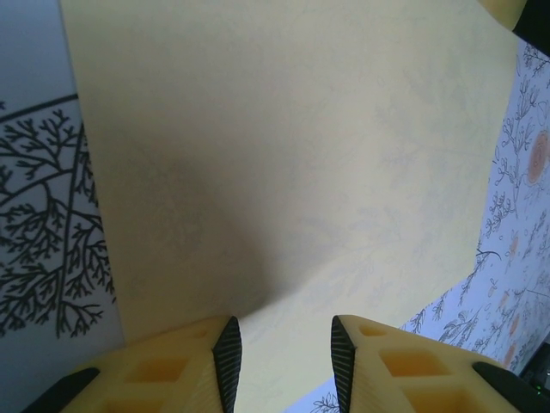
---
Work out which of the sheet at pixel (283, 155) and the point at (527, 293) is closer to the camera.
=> In the comparison between the sheet at pixel (283, 155) and the point at (527, 293), the closer to the camera is the sheet at pixel (283, 155).
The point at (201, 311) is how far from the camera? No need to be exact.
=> The point at (201, 311) sits 86 millimetres from the camera.
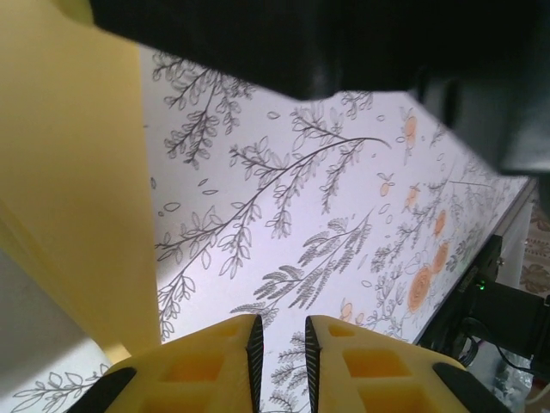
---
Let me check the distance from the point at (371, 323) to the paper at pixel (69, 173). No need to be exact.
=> The segment joining the point at (371, 323) and the paper at pixel (69, 173) has a length of 199 millimetres.
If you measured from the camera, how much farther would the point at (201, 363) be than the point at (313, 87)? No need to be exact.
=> Along the optical axis, the point at (201, 363) lies beyond the point at (313, 87) by 24 millimetres.
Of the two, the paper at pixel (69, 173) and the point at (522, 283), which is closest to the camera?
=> Between the paper at pixel (69, 173) and the point at (522, 283), the one more in the foreground is the paper at pixel (69, 173).
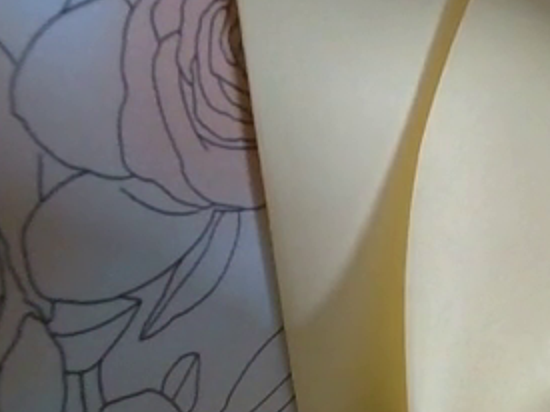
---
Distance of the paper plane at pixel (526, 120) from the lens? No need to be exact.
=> The range from the camera to the paper plane at pixel (526, 120) is 96 millimetres.
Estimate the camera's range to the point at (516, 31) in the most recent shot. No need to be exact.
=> Seen from the camera, the point at (516, 31) in the most recent shot lies at a depth of 92 millimetres.
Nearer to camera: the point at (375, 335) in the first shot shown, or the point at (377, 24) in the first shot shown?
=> Between the point at (375, 335) in the first shot shown and the point at (377, 24) in the first shot shown, the one closer to the camera is the point at (375, 335) in the first shot shown.
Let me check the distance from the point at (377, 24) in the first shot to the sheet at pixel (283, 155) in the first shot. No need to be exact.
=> The point at (377, 24) in the first shot and the sheet at pixel (283, 155) in the first shot are 53 millimetres apart.
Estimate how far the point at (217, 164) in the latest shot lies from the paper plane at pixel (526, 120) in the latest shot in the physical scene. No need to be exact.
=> The direct distance between the paper plane at pixel (526, 120) in the latest shot and the point at (217, 164) in the latest shot works out to 45 millimetres.
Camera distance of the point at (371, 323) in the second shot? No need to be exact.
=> The picture puts the point at (371, 323) in the second shot at a depth of 222 millimetres.
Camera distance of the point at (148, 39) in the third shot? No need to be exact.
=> The distance from the camera to the point at (148, 39) in the third shot is 65 millimetres.
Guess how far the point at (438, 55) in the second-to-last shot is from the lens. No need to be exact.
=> The z-distance from the camera to the point at (438, 55) in the second-to-last shot is 44 millimetres.
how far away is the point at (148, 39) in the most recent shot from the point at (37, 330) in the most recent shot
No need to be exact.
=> The distance from the point at (37, 330) in the most recent shot to the point at (148, 39) in the most recent shot is 25 millimetres.
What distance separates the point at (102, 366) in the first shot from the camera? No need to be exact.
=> The point at (102, 366) in the first shot lies at roughly 64 millimetres from the camera.
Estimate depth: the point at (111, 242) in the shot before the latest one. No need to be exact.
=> Relative to the camera, the point at (111, 242) in the shot before the latest one sits at a depth of 93 millimetres.
